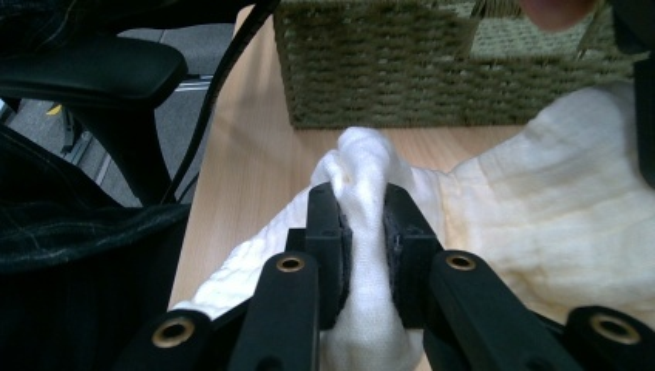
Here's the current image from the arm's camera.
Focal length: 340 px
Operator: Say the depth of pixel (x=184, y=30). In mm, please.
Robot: 1677 mm
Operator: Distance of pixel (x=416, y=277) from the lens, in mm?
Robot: 73 mm
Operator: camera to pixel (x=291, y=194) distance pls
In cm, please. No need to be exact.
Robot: 28 cm
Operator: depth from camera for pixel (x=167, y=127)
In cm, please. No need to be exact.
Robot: 128 cm
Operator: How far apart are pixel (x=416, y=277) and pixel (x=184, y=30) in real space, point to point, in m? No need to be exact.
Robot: 1.94 m
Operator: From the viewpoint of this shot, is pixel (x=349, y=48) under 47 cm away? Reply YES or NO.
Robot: YES
